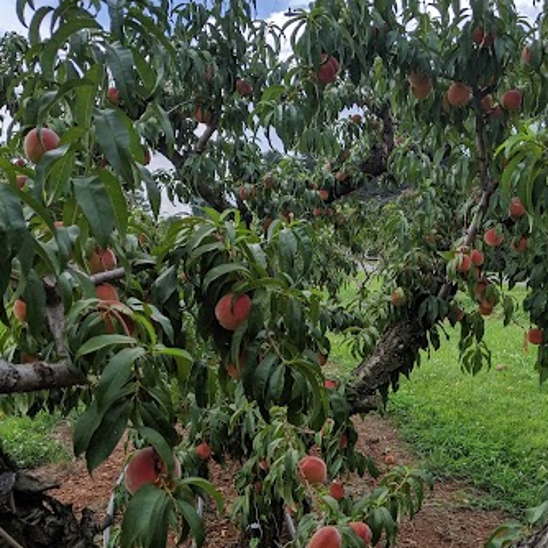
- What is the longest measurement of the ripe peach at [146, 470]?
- 0.08m
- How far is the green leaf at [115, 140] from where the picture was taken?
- 1.37m
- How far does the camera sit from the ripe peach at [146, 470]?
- 1.47m
